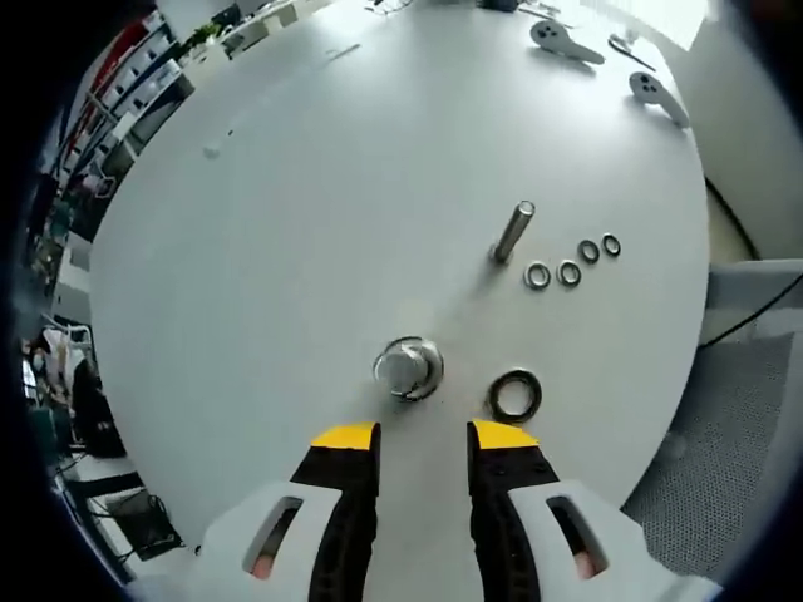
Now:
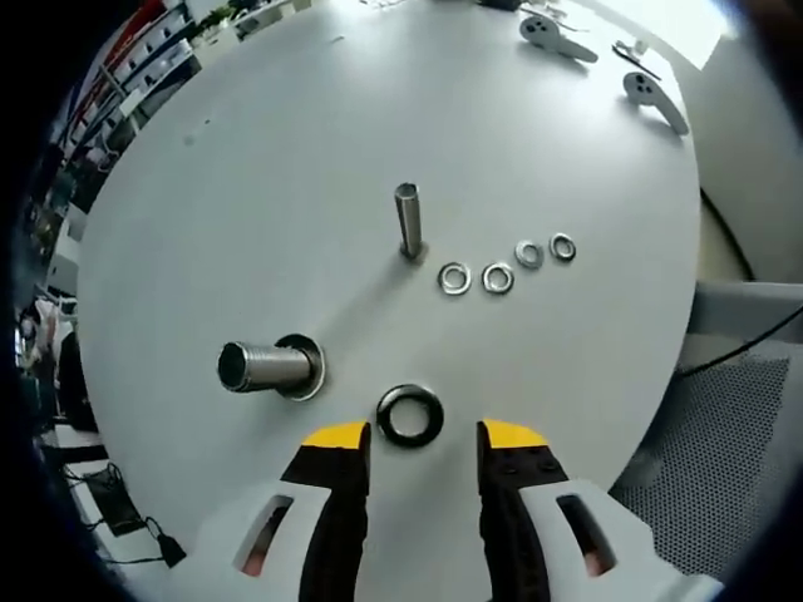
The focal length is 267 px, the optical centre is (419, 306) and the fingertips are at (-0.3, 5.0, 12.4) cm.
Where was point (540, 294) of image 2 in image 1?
[600, 284]
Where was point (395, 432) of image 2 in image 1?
[504, 412]
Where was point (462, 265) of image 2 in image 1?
[541, 263]
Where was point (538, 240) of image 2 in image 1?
[593, 238]
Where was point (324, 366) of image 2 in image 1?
[439, 362]
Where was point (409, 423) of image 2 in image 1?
[514, 404]
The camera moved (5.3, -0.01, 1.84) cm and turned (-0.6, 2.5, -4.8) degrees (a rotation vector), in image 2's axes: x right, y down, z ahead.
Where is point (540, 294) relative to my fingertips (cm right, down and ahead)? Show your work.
In image 1: (600, 284)
Lens distortion: too large to triangulate
Estimated depth ≈ 14.7 cm
Right of the camera ≈ 7.2 cm
Down from the camera ≈ -0.8 cm
Offset = (right, down, depth) − fingertips = (7.2, -0.8, 14.7) − (-0.3, 5.0, 12.4) = (7.5, -5.8, 2.3) cm
Between the fingers? no
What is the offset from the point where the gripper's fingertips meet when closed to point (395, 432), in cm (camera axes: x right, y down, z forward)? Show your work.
In image 1: (504, 412)
Lens distortion: too large to triangulate
Estimated depth ≈ 13.2 cm
Right of the camera ≈ -1.3 cm
Down from the camera ≈ 6.8 cm
Offset = (right, down, depth) − fingertips = (-1.3, 6.8, 13.2) − (-0.3, 5.0, 12.4) = (-1.0, 1.8, 0.8) cm
Between the fingers? maybe
